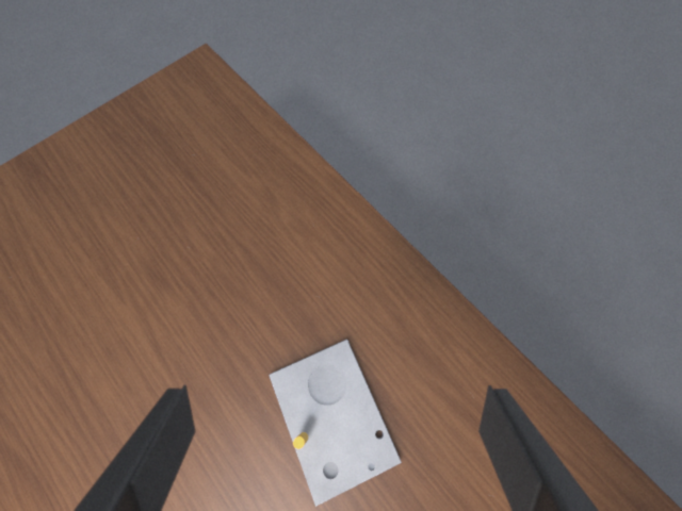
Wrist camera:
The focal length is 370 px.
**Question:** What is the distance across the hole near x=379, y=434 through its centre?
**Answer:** Approximately 10 mm

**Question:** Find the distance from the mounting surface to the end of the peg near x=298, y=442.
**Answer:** Approximately 43 mm

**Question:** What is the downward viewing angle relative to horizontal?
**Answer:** Approximately 70°

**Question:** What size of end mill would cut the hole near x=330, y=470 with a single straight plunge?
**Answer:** Approximately 17 mm

